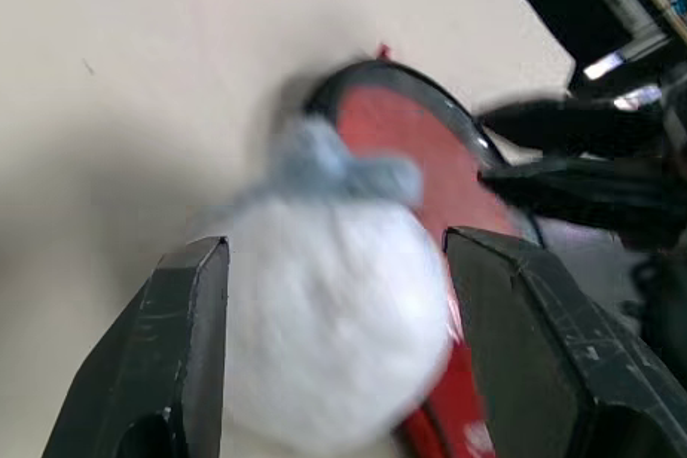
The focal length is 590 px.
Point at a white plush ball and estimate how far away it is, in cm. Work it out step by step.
Position in the image: (338, 341)
Edges: (332, 200), (341, 451)
Size in the image = sqrt((341 - 332)^2 + (451 - 200)^2) = 251 px
Real size: about 6.6 cm
Distance = focal length * real size / size in the image = 590 * 6.6 / 251 = 15.5 cm
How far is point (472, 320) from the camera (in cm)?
9.6
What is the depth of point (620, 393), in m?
0.061
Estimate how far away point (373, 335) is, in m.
0.143
